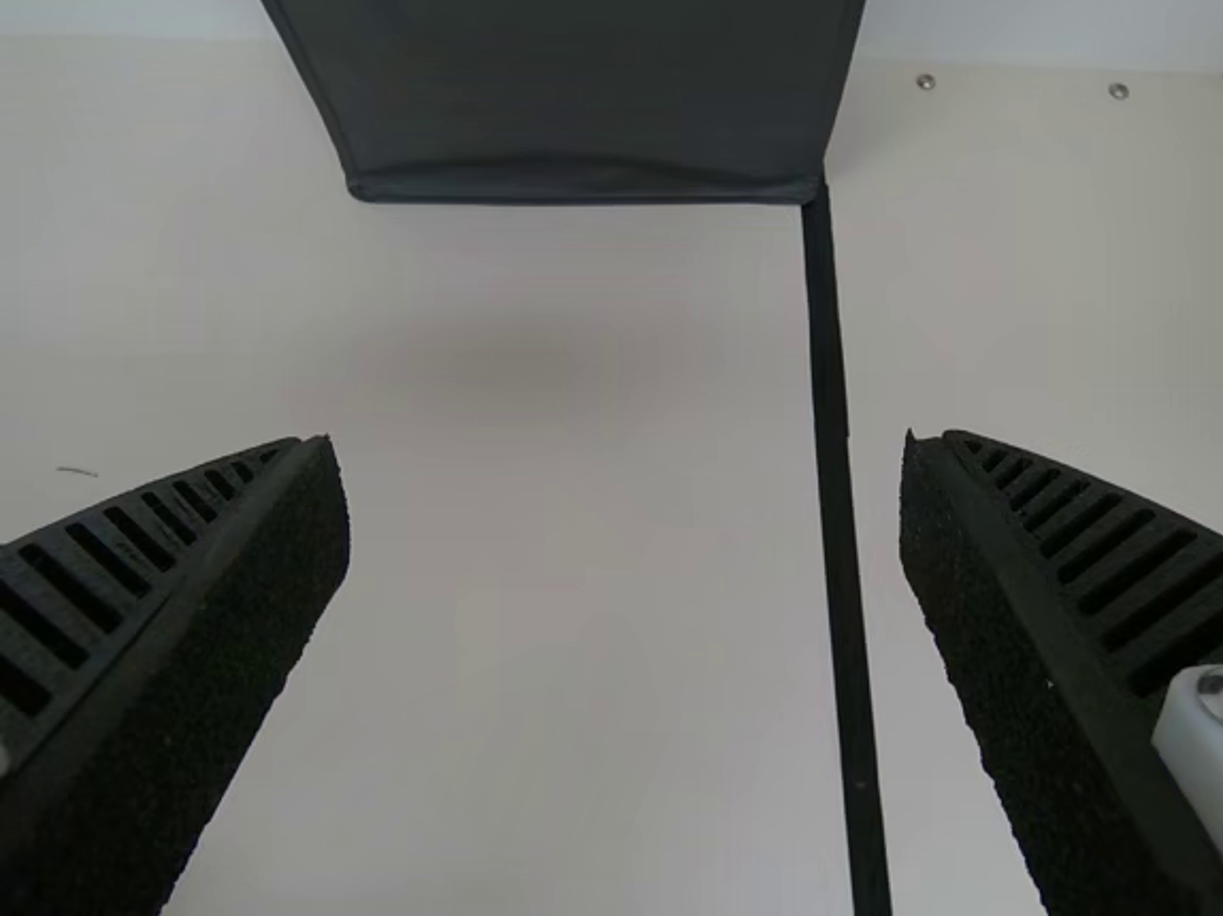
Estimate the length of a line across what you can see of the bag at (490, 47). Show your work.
True size ≈ 29.0 cm
Edge pixels: (288, 47), (851, 47)
Size in the image = 851 − 288 = 563 px
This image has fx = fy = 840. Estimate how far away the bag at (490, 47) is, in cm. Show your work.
Distance from the camera = focal length × true size ÷ size in the image = 840 × 29.0 ÷ 563 = 43.3 cm
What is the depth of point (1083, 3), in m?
0.555
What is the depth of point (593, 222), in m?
0.526
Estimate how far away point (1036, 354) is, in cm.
50.0
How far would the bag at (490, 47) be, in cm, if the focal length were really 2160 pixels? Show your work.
Distance from the camera = focal length × true size ÷ size in the image = 2160 × 29.0 ÷ 563 = 111.3 cm
